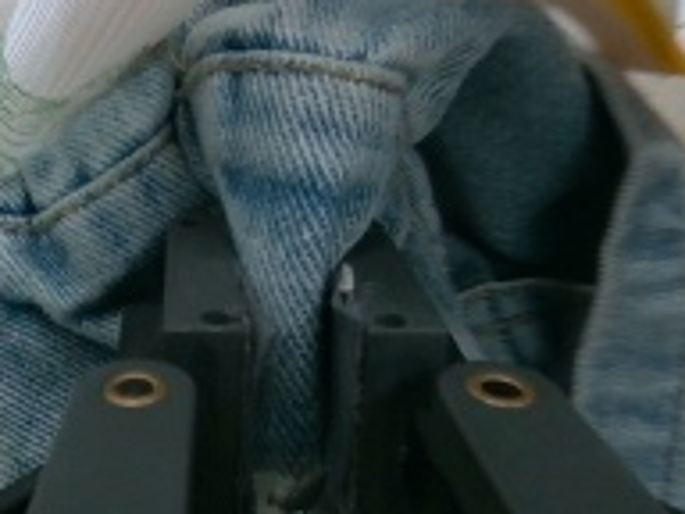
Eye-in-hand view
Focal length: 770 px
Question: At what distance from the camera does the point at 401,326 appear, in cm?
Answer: 8.3

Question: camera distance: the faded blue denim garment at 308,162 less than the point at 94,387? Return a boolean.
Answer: False

